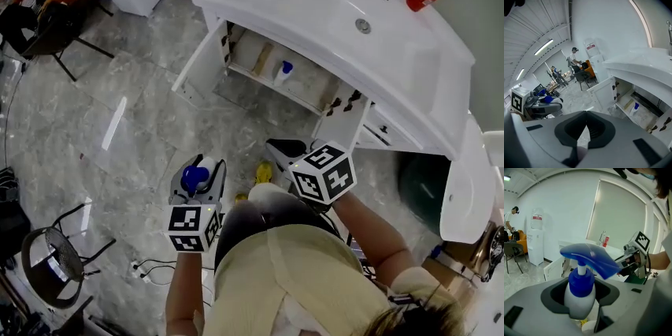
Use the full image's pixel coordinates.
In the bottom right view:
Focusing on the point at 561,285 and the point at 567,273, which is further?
the point at 567,273

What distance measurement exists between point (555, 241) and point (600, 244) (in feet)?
3.221

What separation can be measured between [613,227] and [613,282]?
1.234 meters

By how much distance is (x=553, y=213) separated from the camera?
76.7cm

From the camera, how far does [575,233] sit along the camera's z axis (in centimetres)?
93.5

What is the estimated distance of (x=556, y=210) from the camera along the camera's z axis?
755 mm

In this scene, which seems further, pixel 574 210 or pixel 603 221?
pixel 603 221

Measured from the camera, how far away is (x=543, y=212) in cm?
68.4

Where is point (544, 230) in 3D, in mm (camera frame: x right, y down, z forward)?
(-1002, -524, 855)

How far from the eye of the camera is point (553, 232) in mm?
888

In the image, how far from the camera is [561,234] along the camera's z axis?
91.8 centimetres

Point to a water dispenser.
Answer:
(536, 242)

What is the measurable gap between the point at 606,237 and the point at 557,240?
1.005 metres

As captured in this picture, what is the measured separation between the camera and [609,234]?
105.2 cm

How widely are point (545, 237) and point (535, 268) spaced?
31.21 inches

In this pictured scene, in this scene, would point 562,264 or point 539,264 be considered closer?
point 562,264

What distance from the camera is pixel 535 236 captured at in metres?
0.662

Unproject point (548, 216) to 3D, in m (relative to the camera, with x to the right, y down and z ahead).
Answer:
(-0.880, -0.837, 0.767)
